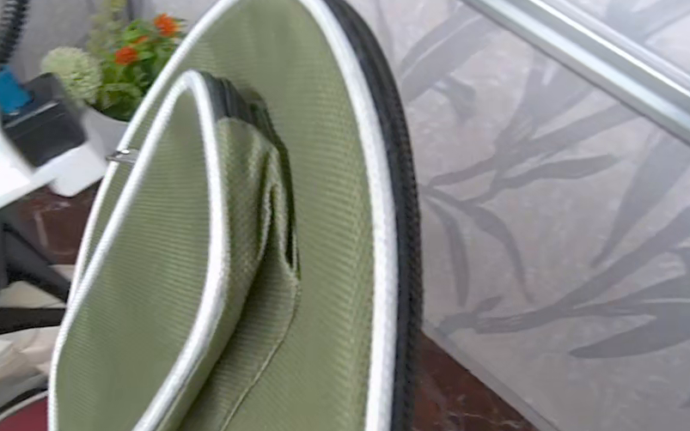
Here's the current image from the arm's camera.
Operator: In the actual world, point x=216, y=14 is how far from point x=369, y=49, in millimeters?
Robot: 76 mm
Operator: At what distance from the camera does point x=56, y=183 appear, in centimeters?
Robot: 29.8 cm
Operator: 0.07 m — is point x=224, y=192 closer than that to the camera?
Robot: no
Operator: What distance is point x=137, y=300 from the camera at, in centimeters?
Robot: 19.7 cm
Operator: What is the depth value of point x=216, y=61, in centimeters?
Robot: 17.5 cm
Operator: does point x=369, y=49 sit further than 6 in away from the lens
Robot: no
